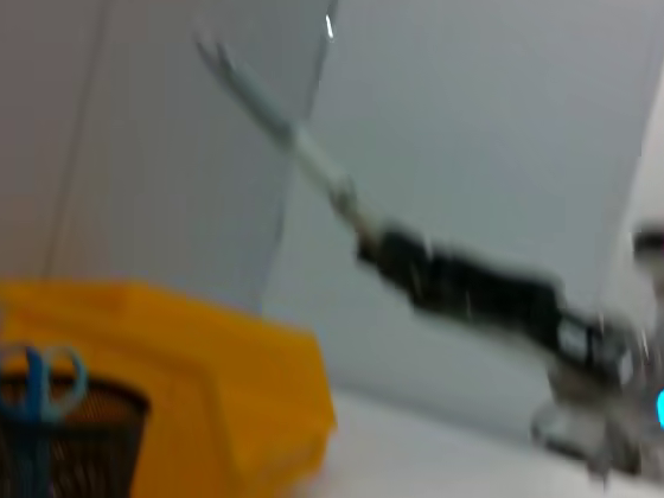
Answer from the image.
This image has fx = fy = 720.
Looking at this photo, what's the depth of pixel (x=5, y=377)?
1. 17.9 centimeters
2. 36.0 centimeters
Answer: 2.
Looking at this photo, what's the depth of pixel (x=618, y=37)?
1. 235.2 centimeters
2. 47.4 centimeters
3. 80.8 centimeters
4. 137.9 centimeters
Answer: 3.
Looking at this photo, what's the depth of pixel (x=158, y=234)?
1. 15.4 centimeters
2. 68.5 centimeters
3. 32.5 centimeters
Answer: 2.
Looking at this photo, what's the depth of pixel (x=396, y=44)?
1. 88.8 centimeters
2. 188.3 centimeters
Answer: 1.
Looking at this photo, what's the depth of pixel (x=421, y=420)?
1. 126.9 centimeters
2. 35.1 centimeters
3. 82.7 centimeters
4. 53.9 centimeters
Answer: 3.
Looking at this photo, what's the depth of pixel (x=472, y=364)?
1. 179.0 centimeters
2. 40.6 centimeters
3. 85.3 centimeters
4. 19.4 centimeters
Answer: 3.
